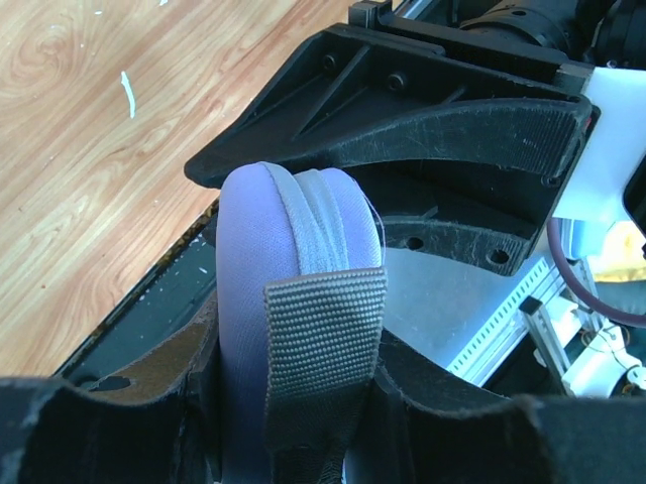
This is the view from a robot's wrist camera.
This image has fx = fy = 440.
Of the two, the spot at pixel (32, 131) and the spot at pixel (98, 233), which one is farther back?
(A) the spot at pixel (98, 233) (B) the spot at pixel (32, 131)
A
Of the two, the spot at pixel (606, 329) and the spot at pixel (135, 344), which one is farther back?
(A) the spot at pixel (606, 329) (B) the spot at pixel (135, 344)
A
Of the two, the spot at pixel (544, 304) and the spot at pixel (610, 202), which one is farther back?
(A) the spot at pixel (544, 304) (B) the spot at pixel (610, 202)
A
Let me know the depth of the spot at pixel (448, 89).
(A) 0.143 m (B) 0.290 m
A
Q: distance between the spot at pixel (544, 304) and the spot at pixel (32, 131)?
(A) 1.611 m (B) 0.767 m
B
